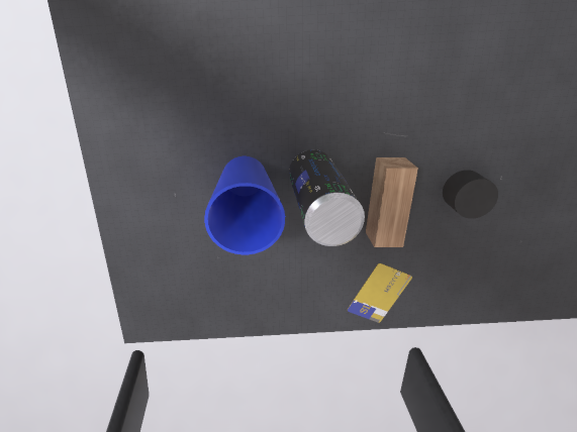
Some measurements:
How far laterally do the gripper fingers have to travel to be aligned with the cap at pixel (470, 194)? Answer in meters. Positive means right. 0.250
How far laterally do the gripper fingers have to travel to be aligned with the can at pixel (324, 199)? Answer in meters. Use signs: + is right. 0.061
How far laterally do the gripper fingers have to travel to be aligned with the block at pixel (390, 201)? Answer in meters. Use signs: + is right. 0.156
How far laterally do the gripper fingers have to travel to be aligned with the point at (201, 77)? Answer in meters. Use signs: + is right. -0.053
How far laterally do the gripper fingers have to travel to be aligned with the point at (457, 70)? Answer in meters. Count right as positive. 0.224
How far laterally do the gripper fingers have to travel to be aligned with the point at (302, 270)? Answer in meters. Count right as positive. 0.068
